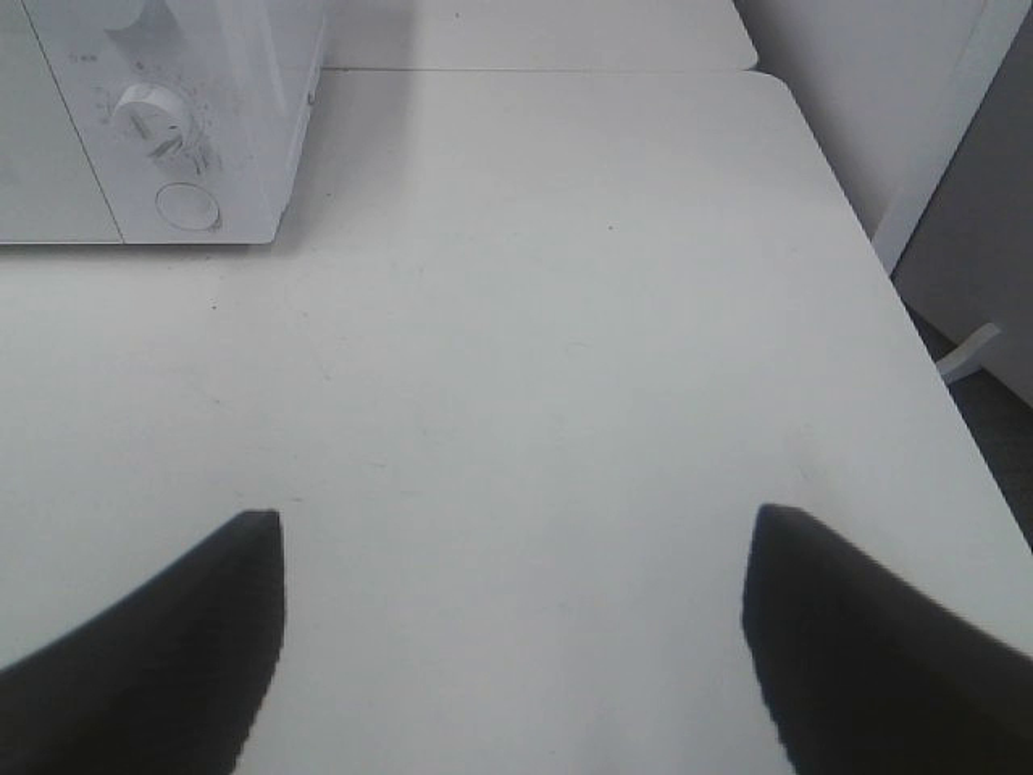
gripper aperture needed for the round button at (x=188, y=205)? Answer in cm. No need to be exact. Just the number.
4

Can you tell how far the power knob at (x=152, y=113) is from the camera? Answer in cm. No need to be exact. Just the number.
43

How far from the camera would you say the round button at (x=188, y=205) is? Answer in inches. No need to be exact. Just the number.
19

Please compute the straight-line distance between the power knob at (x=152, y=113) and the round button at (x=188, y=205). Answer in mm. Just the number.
74

